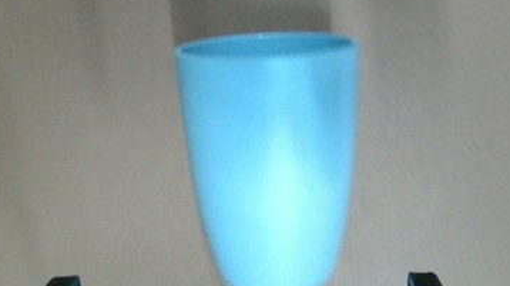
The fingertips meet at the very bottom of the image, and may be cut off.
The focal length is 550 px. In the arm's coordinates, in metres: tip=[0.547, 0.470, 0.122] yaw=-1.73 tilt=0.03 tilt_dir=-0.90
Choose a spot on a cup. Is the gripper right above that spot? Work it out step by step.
Cup: at (269, 158)
Going straight down, the gripper lands at: (251, 214)
Gap right in the picture ~ 0.008 m
Gap up in the picture ~ 0.025 m
Picture right, in the arm's axes = (cos(yaw), sin(yaw)) = (cos(-1.73), sin(-1.73)) = (-0.159, -0.987)
Picture up, in the arm's axes = (-sin(yaw), cos(yaw)) = (0.987, -0.159)
Move = gap right * picture right + gap up * picture up = 0.008 * (-0.159, -0.987) + 0.025 * (0.987, -0.159) = (0.023, -0.012) m
Target = tip + move = (0.547, 0.470) + (0.023, -0.012) = (0.570, 0.458) m
Length of the move = sqrt(0.023**2 + (-0.012)**2) = 0.026 m
Lined up (within 0.02 m)? 0.026 >= 0.02, so no
